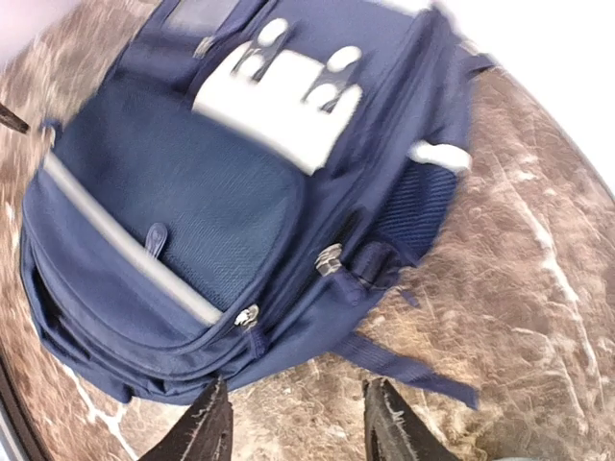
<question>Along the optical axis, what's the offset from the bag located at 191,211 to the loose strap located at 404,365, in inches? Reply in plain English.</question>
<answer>The range offset of the loose strap located at 404,365 beyond the bag located at 191,211 is 2.3 inches.</answer>
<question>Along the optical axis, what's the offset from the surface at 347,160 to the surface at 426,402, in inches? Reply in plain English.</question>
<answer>The range offset of the surface at 426,402 beyond the surface at 347,160 is 1.5 inches.</answer>
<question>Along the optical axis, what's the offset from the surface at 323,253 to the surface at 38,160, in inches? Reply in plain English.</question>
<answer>The range offset of the surface at 38,160 beyond the surface at 323,253 is 5.2 inches.</answer>
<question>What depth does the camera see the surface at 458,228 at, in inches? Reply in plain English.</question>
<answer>The surface at 458,228 has a depth from the camera of 11.1 inches.</answer>
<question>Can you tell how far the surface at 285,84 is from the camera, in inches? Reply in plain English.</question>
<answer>From the lens, the surface at 285,84 is about 8.3 inches away.</answer>
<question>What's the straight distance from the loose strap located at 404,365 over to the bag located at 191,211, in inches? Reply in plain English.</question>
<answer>Measured in 3D, the distance from the loose strap located at 404,365 to the bag located at 191,211 is 8.1 inches.</answer>
